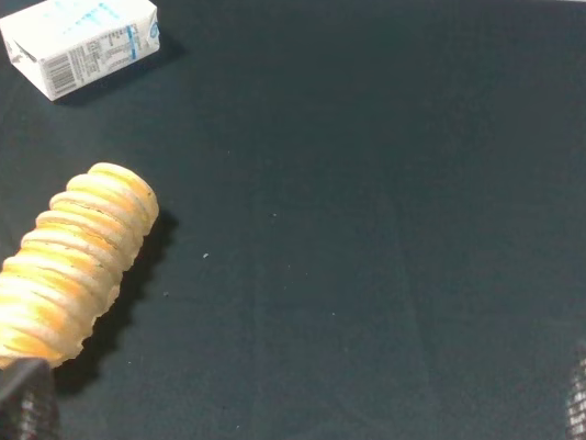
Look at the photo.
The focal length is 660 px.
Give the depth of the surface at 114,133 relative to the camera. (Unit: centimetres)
46.9
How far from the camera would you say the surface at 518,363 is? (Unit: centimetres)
36.5
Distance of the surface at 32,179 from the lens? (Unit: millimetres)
437
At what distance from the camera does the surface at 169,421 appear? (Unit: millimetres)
336
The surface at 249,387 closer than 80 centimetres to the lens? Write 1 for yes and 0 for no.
1
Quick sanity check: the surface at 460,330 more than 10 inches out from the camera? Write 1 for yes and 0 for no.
1
